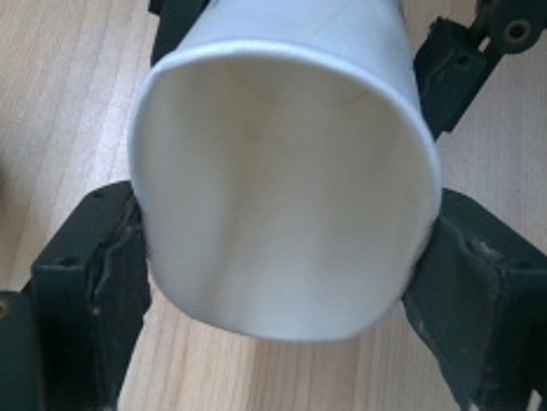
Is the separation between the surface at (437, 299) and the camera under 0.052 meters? no
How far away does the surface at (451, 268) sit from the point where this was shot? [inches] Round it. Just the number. 3
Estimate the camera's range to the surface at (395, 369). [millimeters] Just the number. 199
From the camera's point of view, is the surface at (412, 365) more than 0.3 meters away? no
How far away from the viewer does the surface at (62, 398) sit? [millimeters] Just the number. 78
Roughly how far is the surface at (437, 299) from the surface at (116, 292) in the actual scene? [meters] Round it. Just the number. 0.05
